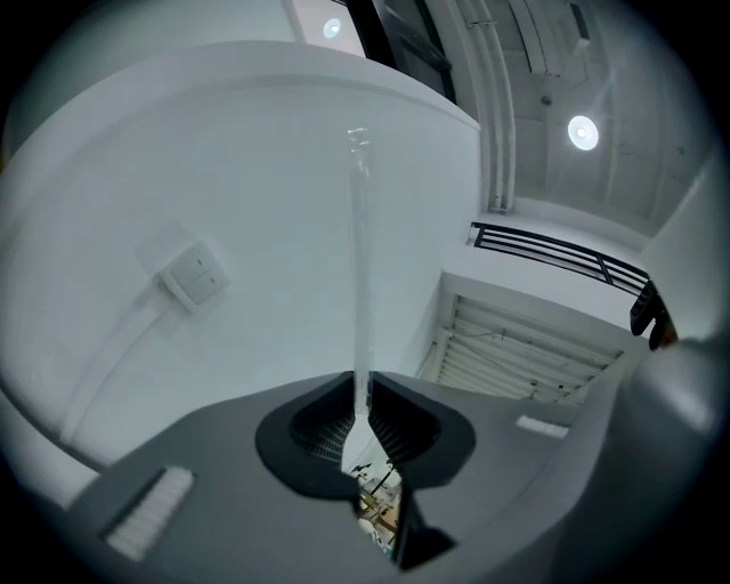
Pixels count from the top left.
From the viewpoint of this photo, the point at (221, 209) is 219 mm away.
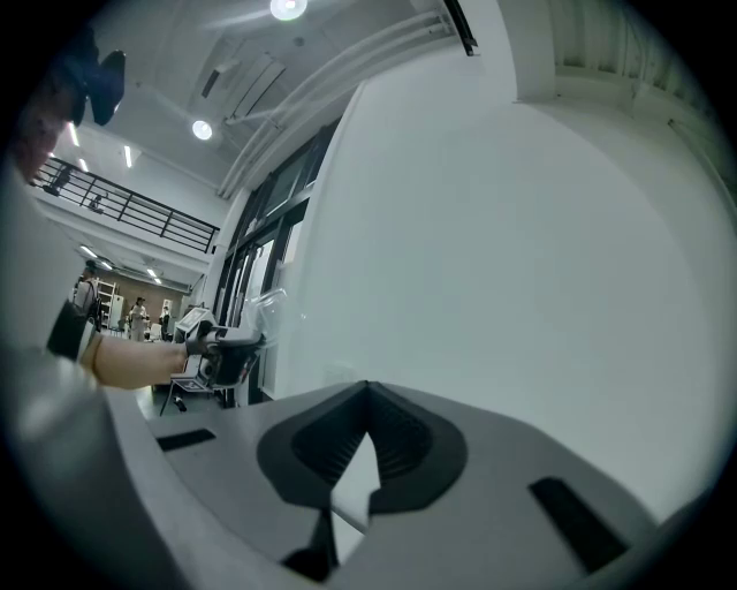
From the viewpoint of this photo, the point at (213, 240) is 3771 mm away.
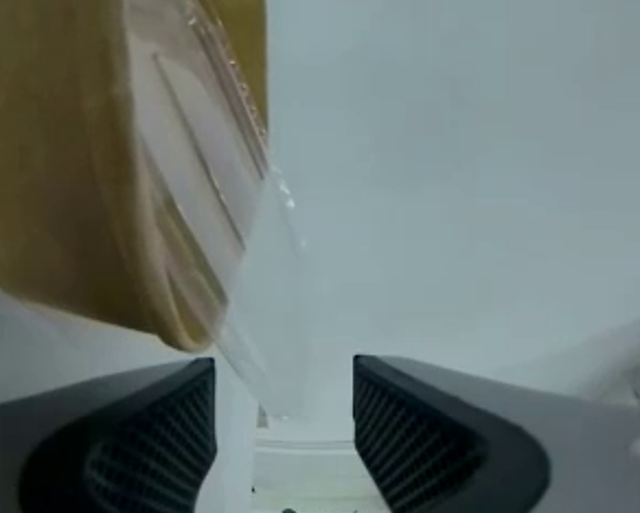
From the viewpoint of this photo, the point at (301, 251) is 635 mm away.
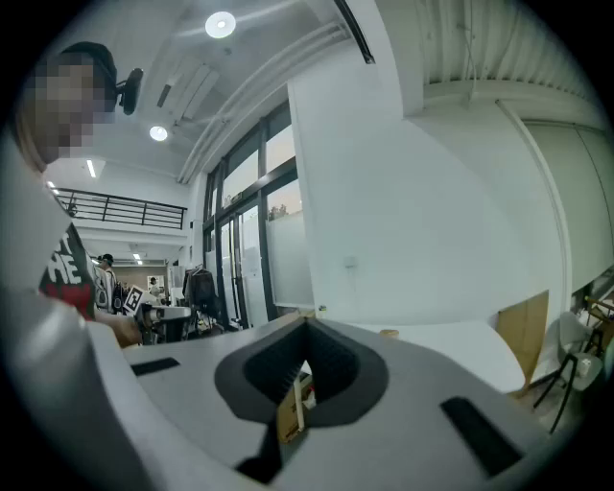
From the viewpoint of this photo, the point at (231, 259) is 2501 mm away.
